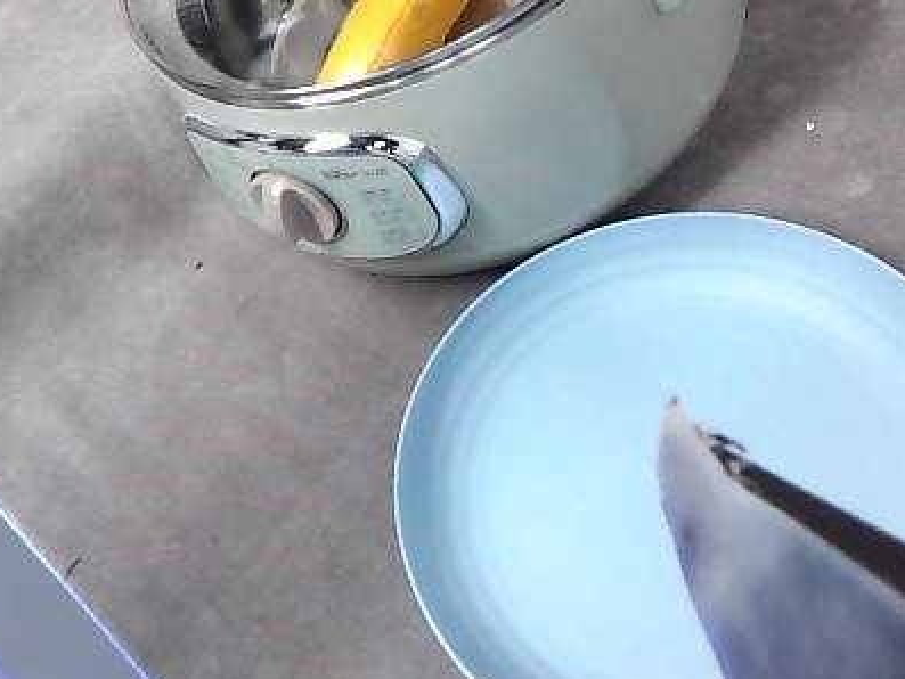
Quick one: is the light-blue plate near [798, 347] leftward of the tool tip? no
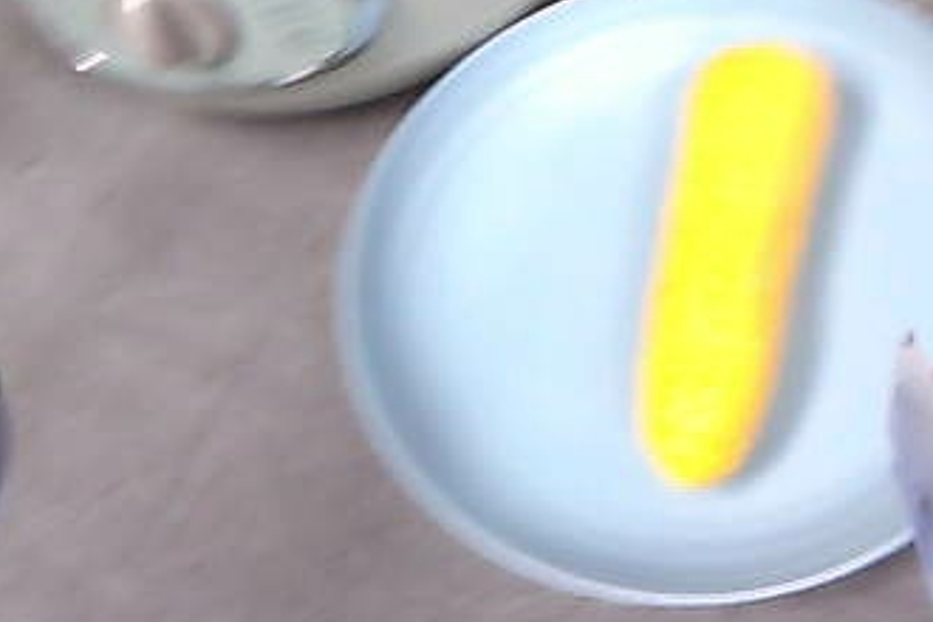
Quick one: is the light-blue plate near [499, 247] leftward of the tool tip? no
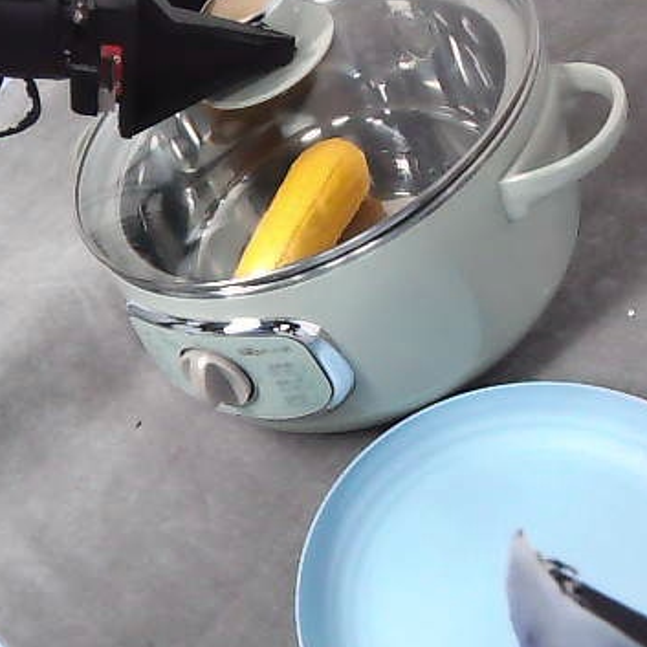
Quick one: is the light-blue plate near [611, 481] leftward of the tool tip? no
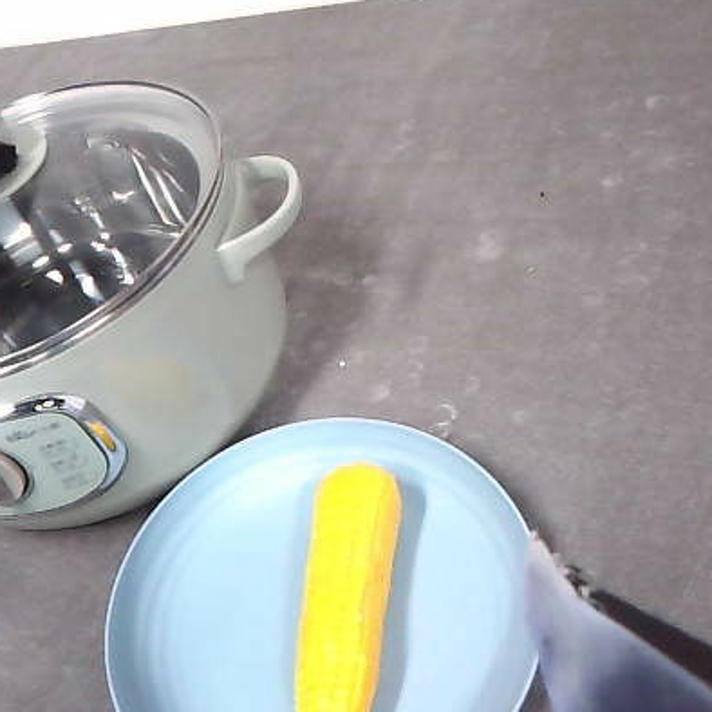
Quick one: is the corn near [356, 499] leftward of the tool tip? no
